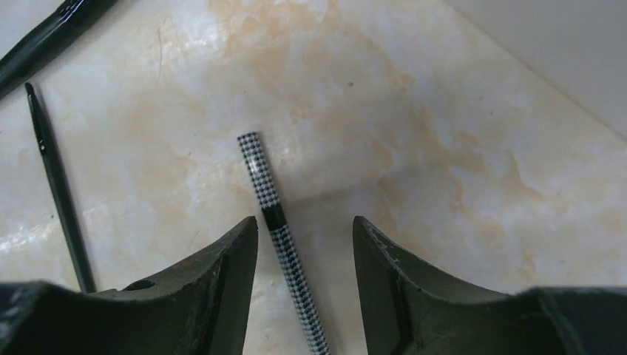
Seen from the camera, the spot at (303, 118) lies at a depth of 150 millimeters.
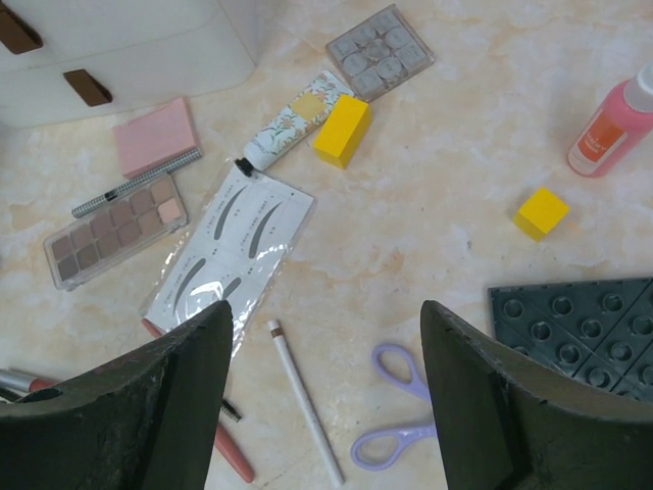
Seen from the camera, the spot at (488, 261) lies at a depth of 323 millimeters.
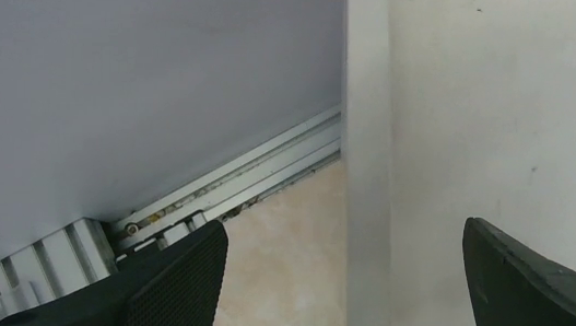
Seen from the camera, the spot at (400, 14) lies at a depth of 198 millimeters.
